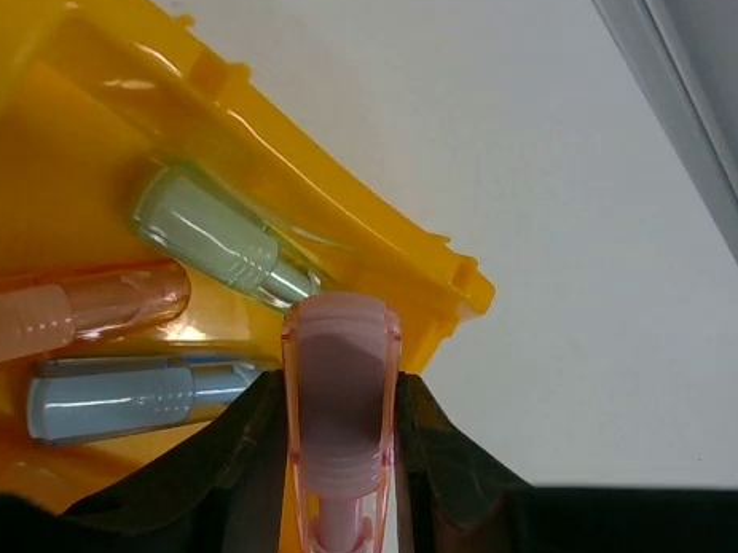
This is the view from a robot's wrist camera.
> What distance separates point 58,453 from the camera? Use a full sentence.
The estimated depth of point 58,453 from the camera is 186 millimetres.
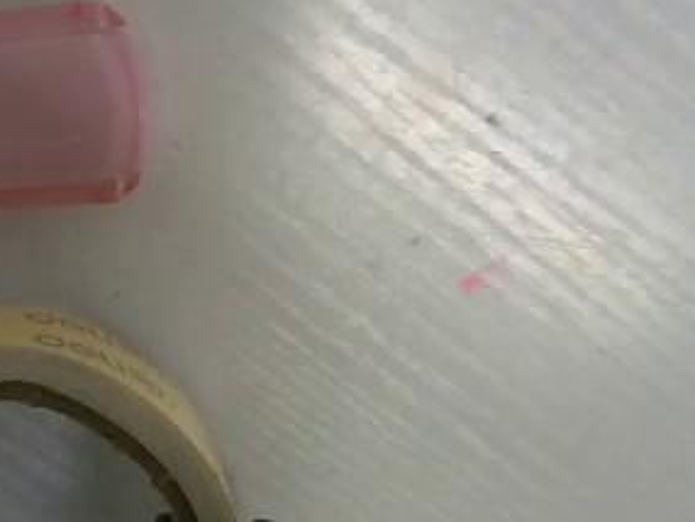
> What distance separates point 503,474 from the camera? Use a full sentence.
The estimated depth of point 503,474 from the camera is 160 millimetres.
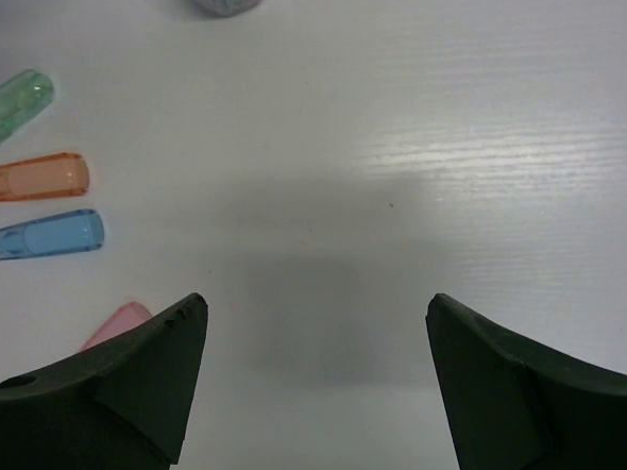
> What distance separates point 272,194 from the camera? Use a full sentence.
The estimated depth of point 272,194 from the camera is 245 millimetres.
